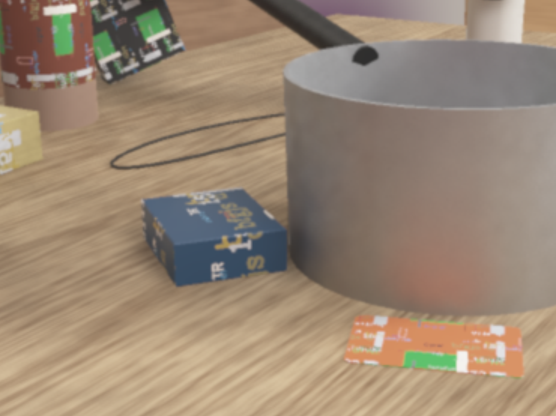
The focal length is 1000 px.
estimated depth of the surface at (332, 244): 57 centimeters
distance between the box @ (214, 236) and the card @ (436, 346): 15 centimeters
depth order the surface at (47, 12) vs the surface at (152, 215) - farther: The surface at (47, 12)
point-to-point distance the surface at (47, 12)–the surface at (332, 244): 44 centimeters
